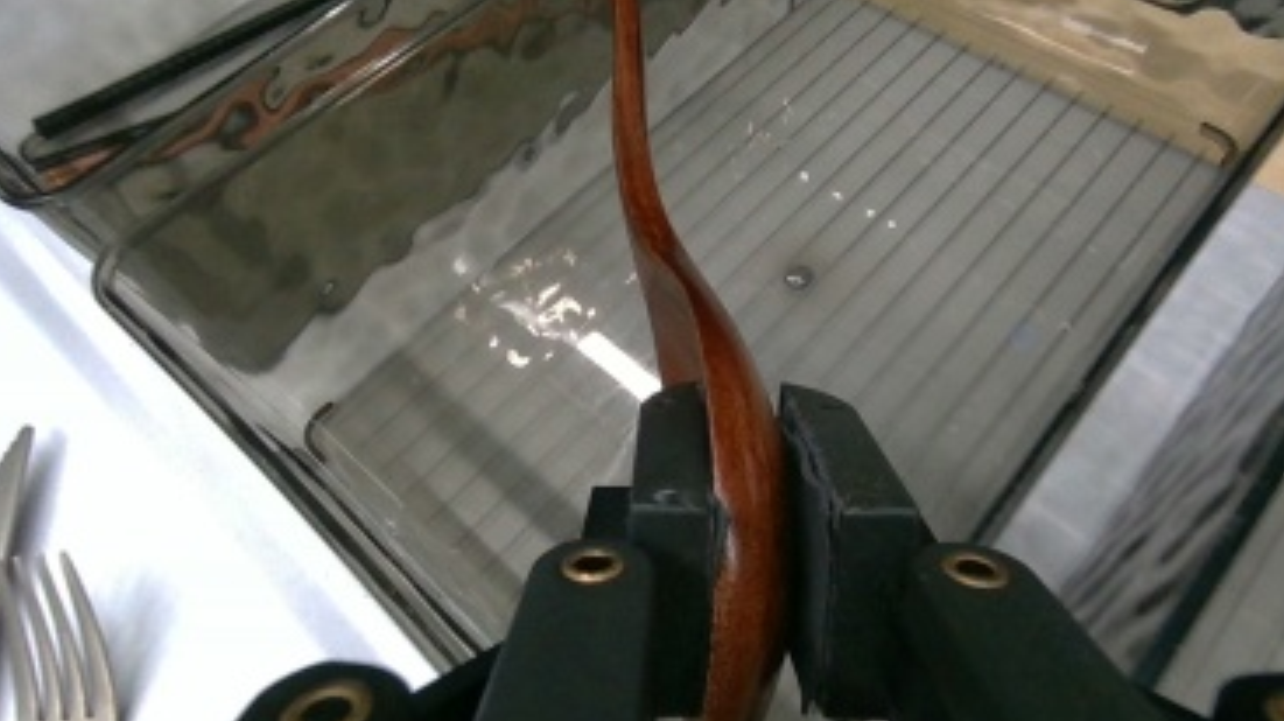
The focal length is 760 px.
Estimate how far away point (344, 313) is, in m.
0.208
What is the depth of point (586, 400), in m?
0.205
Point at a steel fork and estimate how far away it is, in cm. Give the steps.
Pixel: (54, 638)
Edges: (15, 684), (109, 678)
Size in pixels = √((109 - 15)² + (684 - 678)²) = 94 px
Physical size ≈ 2.3 cm
Distance = focal length × physical size / size in pixels = 760 × 2.3 / 94 = 18.6 cm
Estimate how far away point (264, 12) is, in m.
0.296
